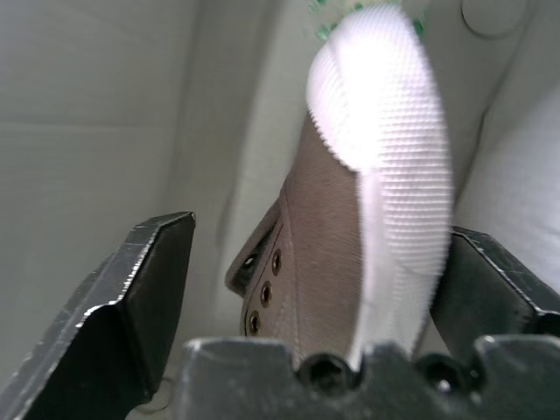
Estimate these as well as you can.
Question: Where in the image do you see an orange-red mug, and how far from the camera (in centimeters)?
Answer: Not in this picture

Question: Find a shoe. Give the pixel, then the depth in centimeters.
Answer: (350, 227), 7.2 cm

